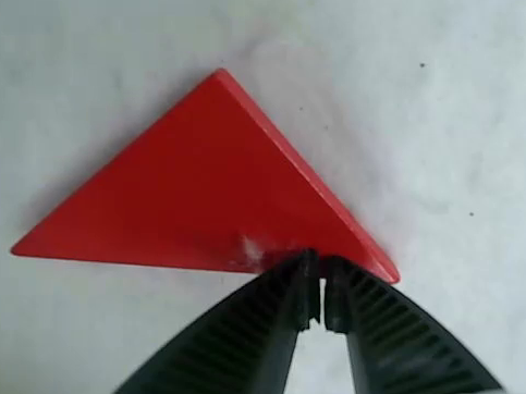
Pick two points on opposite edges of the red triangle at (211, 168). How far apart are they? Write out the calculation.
Actual size ≈ 4.8 cm
Edge pixels: (204, 269), (219, 70)
Size in pixels = √((219 - 204)² + (269 - 70)²) = 200 px
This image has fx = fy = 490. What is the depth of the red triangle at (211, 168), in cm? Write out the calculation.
Depth = focal length · actual size / size in pixels = 490 · 4.8 / 200 = 11.8 cm
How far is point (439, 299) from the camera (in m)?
0.14
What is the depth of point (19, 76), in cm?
11.3
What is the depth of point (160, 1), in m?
0.11
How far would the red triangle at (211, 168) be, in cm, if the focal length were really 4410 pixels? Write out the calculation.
Depth = focal length · actual size / size in pixels = 4410 · 4.8 / 200 = 105.8 cm
